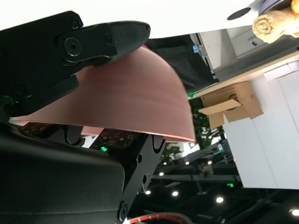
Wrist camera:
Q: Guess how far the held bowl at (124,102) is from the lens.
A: 0.4 feet
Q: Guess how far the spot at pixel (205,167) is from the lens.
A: 16.4 feet
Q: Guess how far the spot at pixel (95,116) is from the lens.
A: 0.4 feet
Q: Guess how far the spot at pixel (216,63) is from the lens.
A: 6.3 feet
